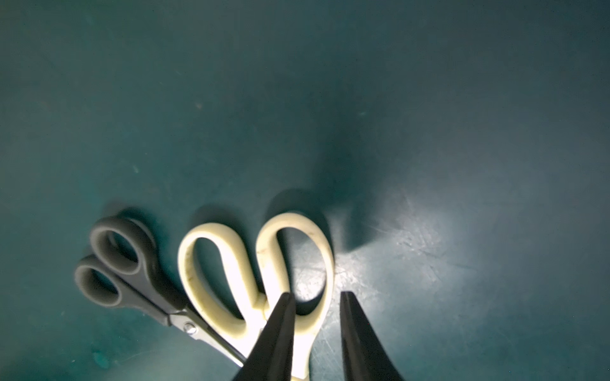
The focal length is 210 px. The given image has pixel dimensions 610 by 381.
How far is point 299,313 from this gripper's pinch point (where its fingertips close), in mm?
34

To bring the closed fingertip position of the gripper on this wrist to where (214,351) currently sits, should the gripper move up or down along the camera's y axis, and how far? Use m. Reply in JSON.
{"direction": "down", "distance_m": 0.051}

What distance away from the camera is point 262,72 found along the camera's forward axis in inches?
3.83

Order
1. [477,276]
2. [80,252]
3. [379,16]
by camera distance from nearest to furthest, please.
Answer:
[379,16], [477,276], [80,252]

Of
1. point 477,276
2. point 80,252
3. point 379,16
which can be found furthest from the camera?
point 80,252

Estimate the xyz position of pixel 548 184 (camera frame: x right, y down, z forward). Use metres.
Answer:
(0.109, -0.002, 0.095)

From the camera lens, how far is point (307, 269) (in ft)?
0.381

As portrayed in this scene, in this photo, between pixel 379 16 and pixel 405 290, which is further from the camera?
pixel 405 290

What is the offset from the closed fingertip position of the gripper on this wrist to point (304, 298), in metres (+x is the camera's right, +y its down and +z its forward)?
(-0.001, 0.007, 0.026)

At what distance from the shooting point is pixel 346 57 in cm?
9.2

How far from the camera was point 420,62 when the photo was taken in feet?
0.293

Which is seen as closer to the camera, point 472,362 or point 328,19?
point 328,19

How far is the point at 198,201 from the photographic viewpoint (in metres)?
0.116

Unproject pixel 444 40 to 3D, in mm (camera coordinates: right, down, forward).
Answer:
(56, -56, 87)

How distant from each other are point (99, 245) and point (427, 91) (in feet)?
0.611

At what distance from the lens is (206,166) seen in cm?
11.1

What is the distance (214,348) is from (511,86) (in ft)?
0.686

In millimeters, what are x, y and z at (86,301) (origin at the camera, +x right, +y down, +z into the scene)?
(-151, 72, 146)

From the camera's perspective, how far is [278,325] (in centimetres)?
7.9

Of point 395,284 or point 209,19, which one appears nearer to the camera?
point 209,19

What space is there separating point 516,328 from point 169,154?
203mm

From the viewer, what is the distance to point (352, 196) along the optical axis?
0.106m

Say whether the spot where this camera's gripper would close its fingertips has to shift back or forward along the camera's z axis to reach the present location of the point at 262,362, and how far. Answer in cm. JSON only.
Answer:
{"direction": "back", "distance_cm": 2.9}

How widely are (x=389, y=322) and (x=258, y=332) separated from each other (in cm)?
7.5

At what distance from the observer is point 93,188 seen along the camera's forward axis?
122mm

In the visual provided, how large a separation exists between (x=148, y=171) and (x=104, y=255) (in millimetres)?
55
